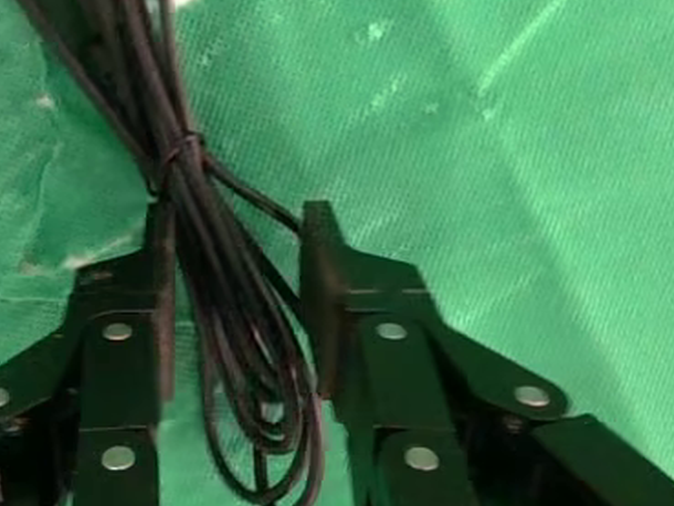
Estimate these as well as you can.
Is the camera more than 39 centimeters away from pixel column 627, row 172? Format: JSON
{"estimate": false}
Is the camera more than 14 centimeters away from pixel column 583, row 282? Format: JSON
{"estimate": true}
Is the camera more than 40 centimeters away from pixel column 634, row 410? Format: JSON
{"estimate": false}
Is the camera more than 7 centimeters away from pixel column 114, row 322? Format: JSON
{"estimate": true}
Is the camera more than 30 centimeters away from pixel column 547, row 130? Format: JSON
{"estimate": false}
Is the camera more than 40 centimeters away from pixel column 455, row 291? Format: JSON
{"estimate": false}
